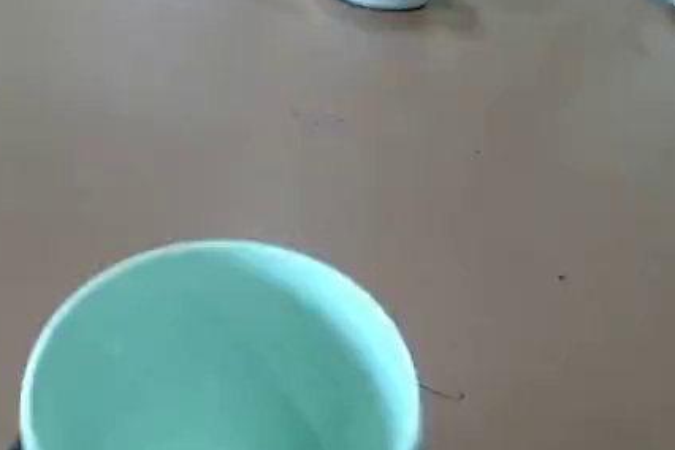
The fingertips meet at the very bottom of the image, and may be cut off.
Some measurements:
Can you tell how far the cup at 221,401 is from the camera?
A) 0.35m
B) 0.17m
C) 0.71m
B)
